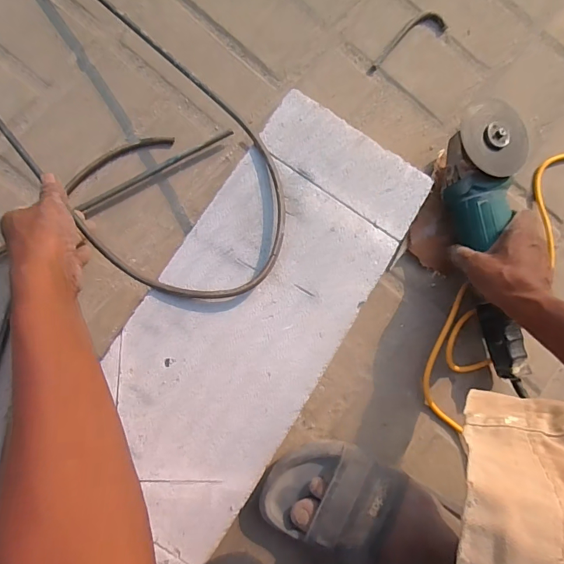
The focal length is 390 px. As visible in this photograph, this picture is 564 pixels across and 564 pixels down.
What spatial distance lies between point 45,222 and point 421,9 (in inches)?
21.74

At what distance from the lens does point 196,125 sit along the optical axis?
1.665ft

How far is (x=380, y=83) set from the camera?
0.542m

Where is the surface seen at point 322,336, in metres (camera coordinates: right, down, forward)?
(0.044, 0.061, 0.424)

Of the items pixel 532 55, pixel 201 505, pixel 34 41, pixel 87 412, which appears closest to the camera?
pixel 87 412

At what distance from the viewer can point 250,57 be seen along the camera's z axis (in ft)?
1.727

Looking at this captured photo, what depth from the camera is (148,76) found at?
503mm

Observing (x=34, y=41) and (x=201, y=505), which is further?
(x=34, y=41)

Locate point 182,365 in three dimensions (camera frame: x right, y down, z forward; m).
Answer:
(-0.104, 0.088, 0.403)

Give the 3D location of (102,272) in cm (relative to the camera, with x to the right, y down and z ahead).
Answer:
(-21.8, -1.0, 47.0)

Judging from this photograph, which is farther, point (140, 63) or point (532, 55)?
point (532, 55)

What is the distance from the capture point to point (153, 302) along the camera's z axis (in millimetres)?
405

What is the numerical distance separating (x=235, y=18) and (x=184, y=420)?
0.506m

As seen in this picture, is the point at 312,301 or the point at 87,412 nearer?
the point at 87,412

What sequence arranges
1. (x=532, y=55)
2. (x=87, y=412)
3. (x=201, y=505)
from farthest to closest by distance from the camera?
1. (x=532, y=55)
2. (x=201, y=505)
3. (x=87, y=412)

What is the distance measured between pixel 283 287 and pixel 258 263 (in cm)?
3.8

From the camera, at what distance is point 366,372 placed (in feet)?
1.642

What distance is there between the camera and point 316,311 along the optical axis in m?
0.427

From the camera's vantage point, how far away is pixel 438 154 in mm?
535

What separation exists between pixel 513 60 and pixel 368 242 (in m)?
0.367

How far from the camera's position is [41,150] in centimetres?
46.6

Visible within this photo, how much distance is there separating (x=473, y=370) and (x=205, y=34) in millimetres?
558

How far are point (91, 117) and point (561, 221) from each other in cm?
63.8
